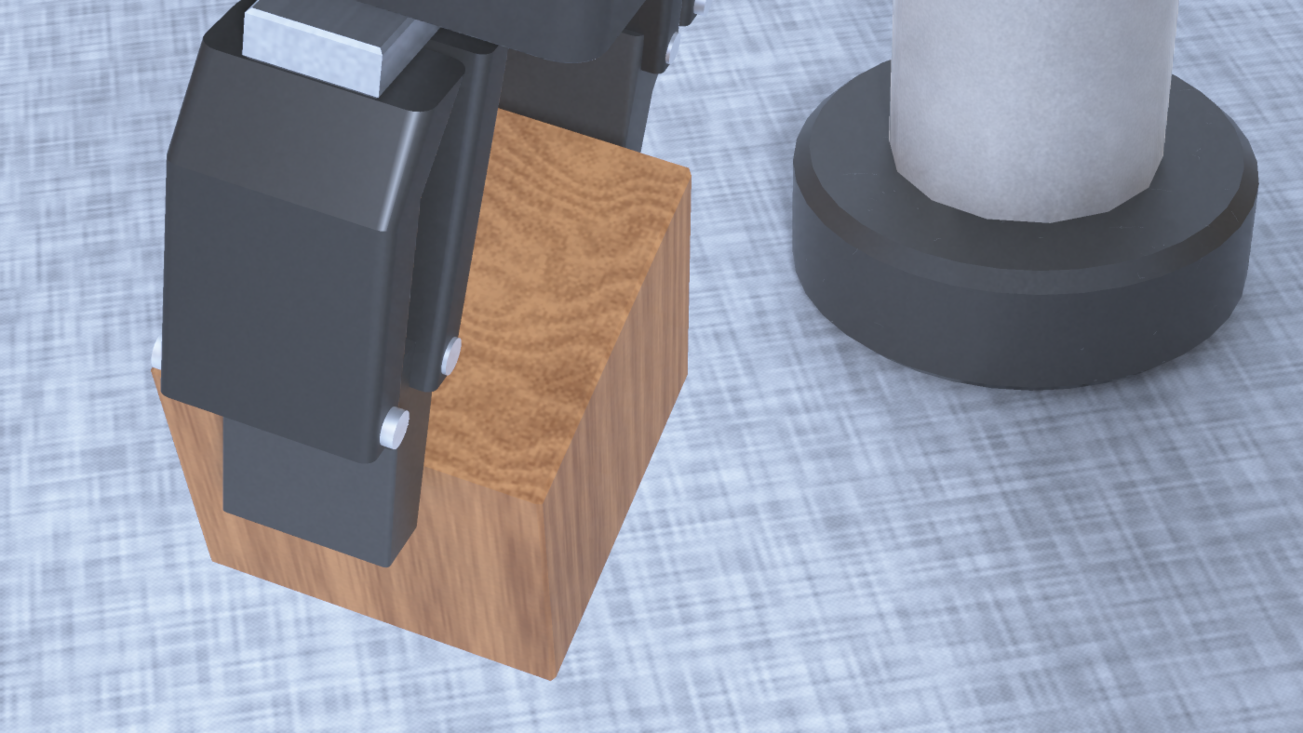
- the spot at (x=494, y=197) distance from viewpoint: 345mm
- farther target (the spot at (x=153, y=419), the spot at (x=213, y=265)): The spot at (x=153, y=419)
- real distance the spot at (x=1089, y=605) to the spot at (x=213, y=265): 338mm
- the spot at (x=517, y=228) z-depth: 342mm
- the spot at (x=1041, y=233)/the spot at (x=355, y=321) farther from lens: The spot at (x=1041, y=233)
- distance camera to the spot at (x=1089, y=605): 586mm
